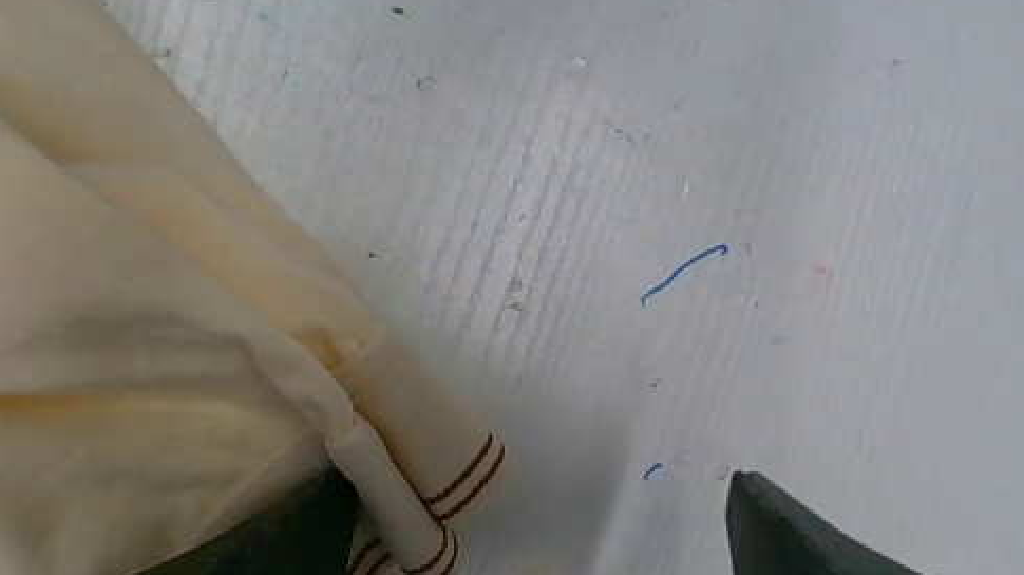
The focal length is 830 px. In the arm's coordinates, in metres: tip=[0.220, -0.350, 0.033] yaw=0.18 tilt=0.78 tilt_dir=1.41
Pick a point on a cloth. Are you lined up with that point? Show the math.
Cloth: pixel (138, 356)
Going straight down, the gripper lands at: (509, 457)
Error right in the picture ≈ -0.063 m
Error up in the picture ≈ 0.026 m
Picture right, in the arm's axes = (cos(yaw), sin(yaw)) = (cos(0.18), sin(0.18)) = (0.984, 0.179)
Picture up, in the arm's axes = (-sin(yaw), cos(yaw)) = (-0.179, 0.984)
Move = error right × picture right + error up × picture up = -0.063 × (0.984, 0.179) + 0.026 × (-0.179, 0.984) = (-0.067, 0.014) m
New position = tip + move = (0.220, -0.350) + (-0.067, 0.014) = (0.153, -0.336) m
Distance to move = √((-0.067)² + 0.014²) = 0.068 m
Lined up (within 0.02 m)? 0.068 ≥ 0.02, so no
